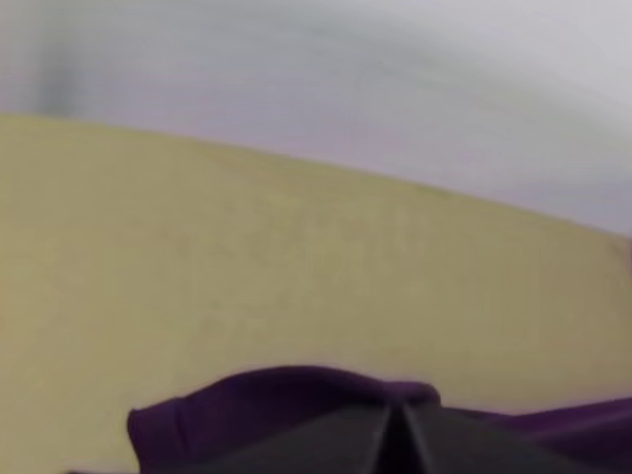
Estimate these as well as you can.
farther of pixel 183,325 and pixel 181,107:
pixel 181,107
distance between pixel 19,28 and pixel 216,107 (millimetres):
266
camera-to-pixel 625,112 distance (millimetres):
621
